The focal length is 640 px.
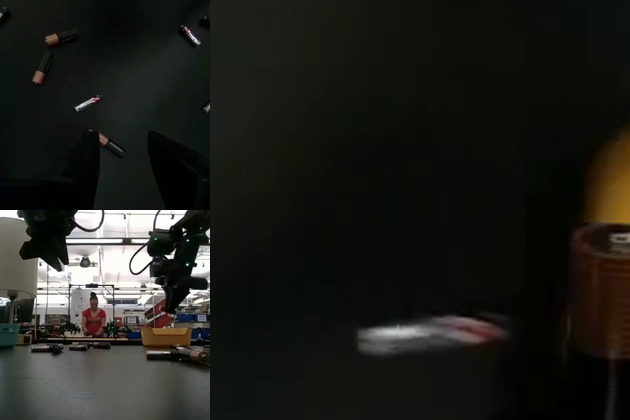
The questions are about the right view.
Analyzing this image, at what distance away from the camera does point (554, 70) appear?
0.204m

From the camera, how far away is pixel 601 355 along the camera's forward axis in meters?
0.086

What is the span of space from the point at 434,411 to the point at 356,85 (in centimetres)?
10.4

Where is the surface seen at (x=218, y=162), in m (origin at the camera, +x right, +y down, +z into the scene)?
(-0.055, -0.013, 0.193)

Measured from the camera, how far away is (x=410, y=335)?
0.202m

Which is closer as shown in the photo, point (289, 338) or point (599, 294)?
point (599, 294)

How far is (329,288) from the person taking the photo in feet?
0.652

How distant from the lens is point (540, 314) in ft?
0.682

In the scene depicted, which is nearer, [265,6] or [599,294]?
[599,294]

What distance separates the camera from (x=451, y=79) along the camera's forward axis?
0.657 feet

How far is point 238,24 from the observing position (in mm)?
192

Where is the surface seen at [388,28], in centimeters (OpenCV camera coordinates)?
(-0.8, -5.3, 19.7)

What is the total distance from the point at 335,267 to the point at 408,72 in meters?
0.062

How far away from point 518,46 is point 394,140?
49mm

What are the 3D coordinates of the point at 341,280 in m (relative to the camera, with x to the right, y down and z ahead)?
(-0.023, 0.022, 0.199)

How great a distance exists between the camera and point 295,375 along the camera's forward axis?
0.651 ft

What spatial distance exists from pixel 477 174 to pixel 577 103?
41 mm

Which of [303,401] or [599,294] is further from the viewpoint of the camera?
[303,401]

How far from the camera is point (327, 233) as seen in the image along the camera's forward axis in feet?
0.649

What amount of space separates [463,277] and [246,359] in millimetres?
69
